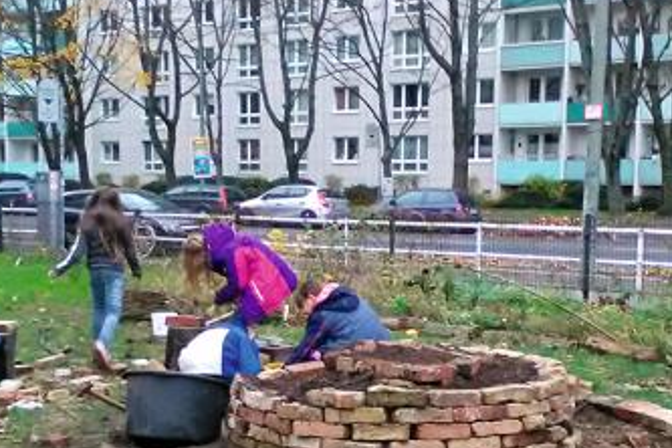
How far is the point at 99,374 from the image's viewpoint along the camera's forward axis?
9366 millimetres

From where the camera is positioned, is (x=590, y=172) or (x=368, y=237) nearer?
(x=368, y=237)

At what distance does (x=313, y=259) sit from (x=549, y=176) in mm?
34219

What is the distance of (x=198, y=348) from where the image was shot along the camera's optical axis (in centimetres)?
686

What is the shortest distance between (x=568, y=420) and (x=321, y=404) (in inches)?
55.4

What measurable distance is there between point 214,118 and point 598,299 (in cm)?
4553

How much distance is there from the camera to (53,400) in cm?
824

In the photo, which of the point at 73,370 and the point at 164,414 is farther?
the point at 73,370

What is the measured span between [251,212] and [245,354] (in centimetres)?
2470

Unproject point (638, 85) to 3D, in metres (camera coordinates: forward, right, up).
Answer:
(34.22, 9.60, 4.37)

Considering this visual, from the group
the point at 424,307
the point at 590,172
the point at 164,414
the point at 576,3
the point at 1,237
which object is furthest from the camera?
the point at 576,3

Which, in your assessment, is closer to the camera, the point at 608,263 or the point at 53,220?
the point at 608,263

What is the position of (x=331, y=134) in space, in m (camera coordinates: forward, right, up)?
(54.36, -0.21, 4.54)

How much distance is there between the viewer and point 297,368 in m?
6.38

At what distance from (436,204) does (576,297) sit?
16.3 m

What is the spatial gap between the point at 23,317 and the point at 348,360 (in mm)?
8137

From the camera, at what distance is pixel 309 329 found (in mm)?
6924

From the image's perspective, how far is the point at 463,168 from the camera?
36.5m

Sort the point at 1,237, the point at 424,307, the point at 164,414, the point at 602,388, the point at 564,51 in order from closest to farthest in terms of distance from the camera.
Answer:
the point at 164,414 → the point at 602,388 → the point at 424,307 → the point at 1,237 → the point at 564,51

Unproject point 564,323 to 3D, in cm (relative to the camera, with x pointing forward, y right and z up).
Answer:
(1161, 249, -109)

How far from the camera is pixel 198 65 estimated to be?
1744 inches

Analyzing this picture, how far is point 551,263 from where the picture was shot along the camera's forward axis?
49.6 ft

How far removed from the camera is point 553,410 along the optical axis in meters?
5.65
